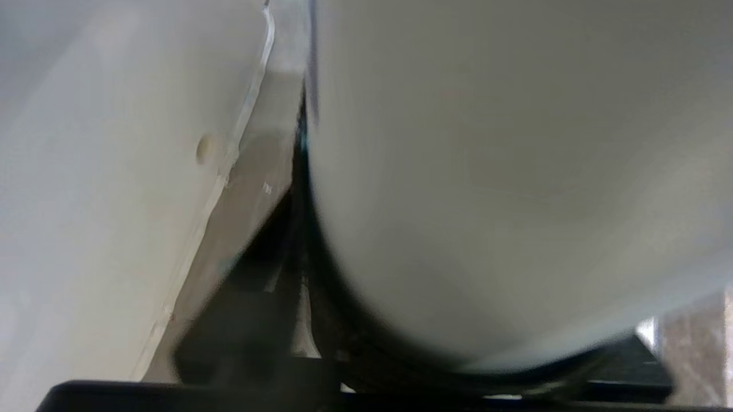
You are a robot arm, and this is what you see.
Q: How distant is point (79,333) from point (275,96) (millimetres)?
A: 178 millimetres
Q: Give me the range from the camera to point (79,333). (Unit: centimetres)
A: 16 centimetres
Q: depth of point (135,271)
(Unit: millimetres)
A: 181 millimetres
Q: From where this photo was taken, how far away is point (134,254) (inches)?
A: 7 inches
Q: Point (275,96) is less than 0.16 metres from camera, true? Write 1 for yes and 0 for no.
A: 0
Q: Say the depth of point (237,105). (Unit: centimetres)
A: 23 centimetres
